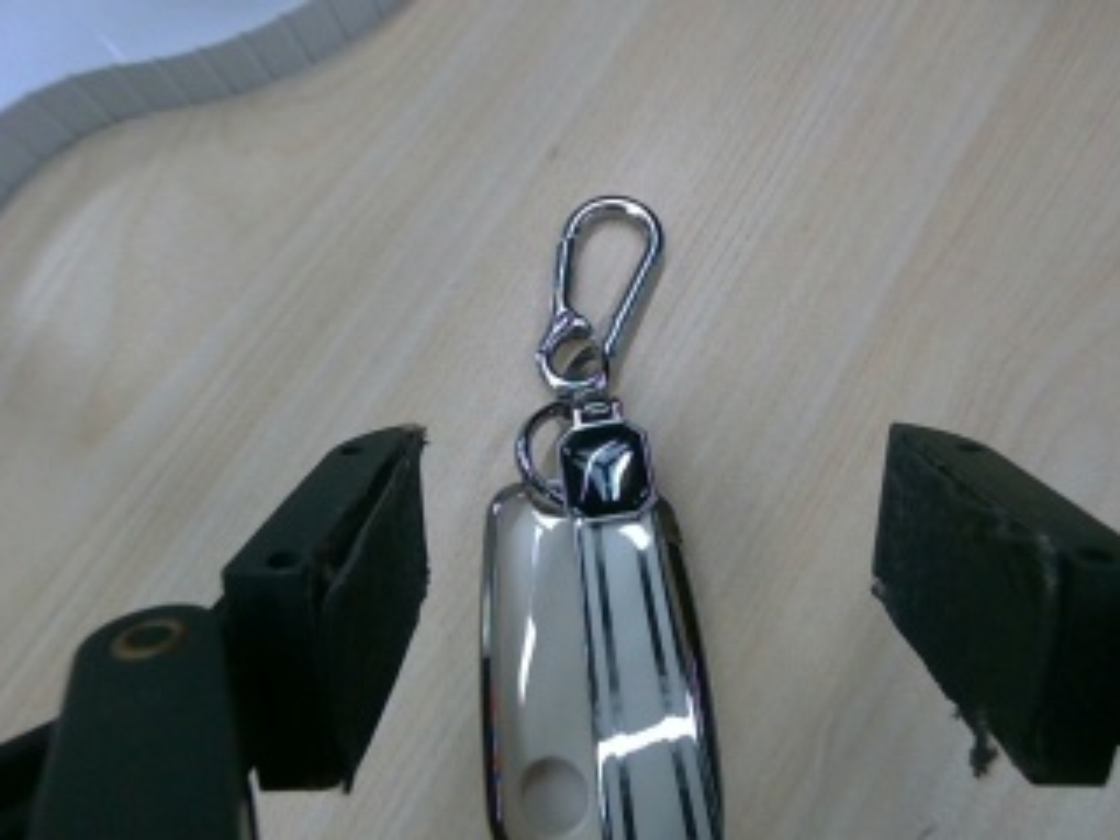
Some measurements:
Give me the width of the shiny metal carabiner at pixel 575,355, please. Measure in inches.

0.7 inches

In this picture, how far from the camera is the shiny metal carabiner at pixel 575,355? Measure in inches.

6.0 inches

